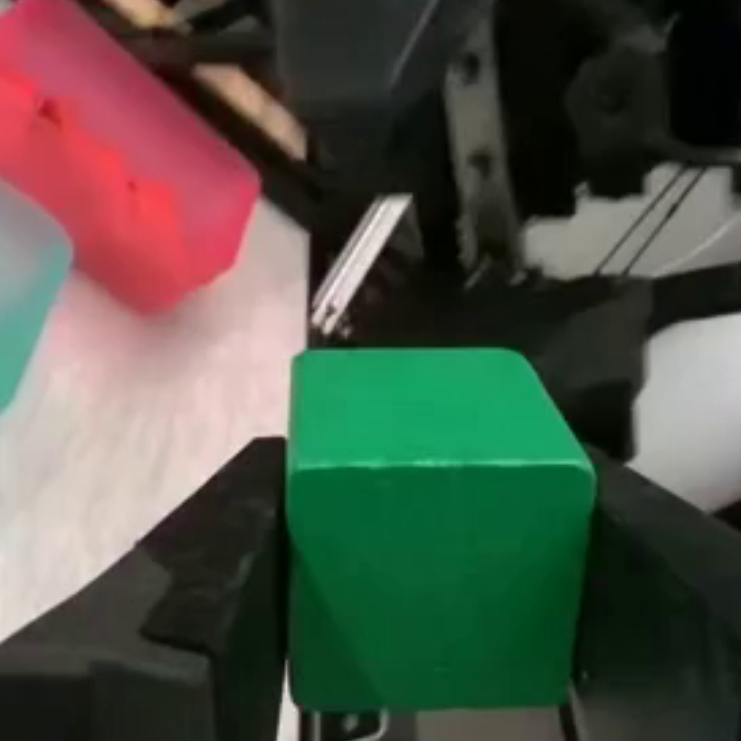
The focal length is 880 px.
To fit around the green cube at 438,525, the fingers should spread 3 centimeters.
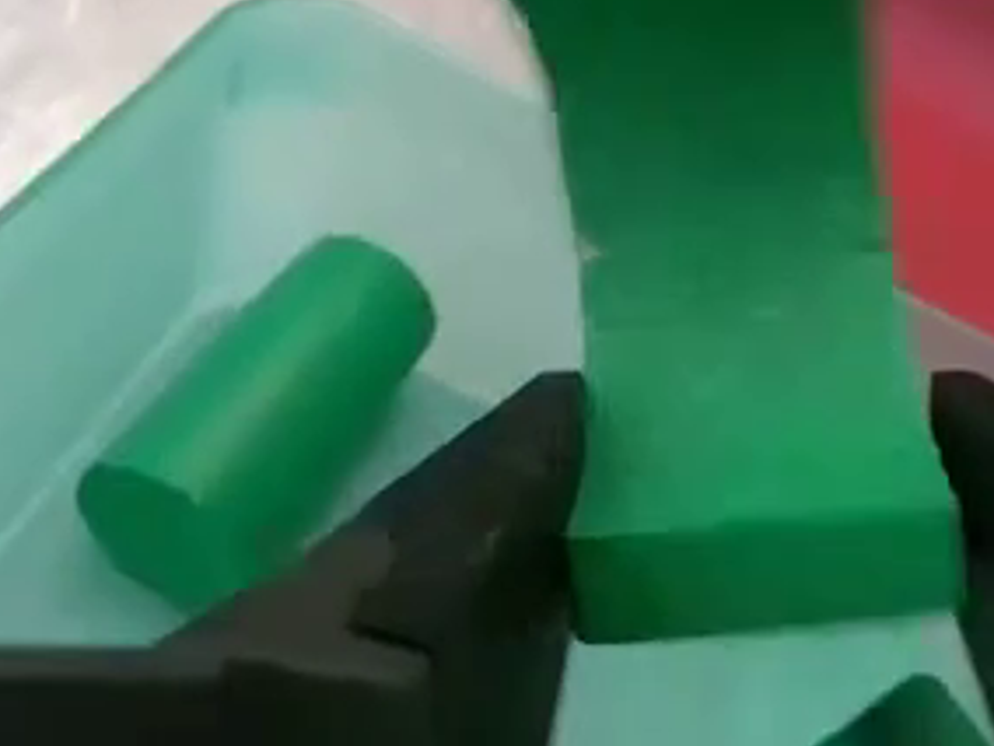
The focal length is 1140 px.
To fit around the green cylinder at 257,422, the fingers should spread 3 centimeters.
